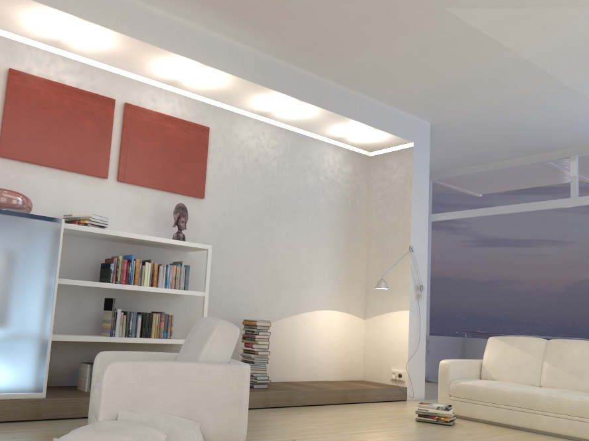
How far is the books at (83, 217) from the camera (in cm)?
528.2
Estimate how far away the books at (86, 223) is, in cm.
526.2
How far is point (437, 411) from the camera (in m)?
5.602
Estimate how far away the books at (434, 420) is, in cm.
561.2
